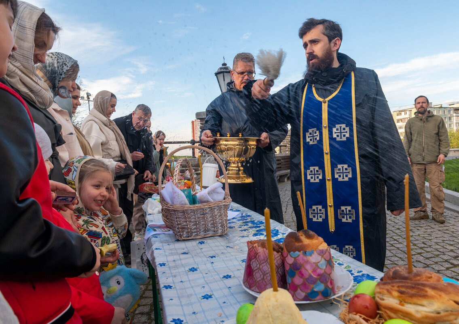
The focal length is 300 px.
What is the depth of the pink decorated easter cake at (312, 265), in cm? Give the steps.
Opposite edges: (307, 229), (307, 301)
Physical size ≈ 25.3 cm
Size in pixels = 301 - 229 = 72 px
Depth = focal length × physical size / size in pixels = 300 × 25.3 / 72 = 105.4 cm
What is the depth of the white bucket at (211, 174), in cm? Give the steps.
Opposite edges: (208, 163), (208, 186)
Physical size ≈ 31.0 cm
Size in pixels = 186 - 163 = 23 px
Depth = focal length × physical size / size in pixels = 300 × 31.0 / 23 = 404.3 cm
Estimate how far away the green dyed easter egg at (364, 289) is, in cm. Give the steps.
Opposite edges: (356, 286), (374, 289)
Physical size ≈ 5.7 cm
Size in pixels = √((374 - 356)² + (289 - 286)²) = 18 px
Depth = focal length × physical size / size in pixels = 300 × 5.7 / 18 = 95.0 cm
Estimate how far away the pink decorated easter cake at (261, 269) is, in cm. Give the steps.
Opposite edges: (261, 239), (261, 292)
Physical size ≈ 20.6 cm
Size in pixels = 292 - 239 = 53 px
Depth = focal length × physical size / size in pixels = 300 × 20.6 / 53 = 116.6 cm
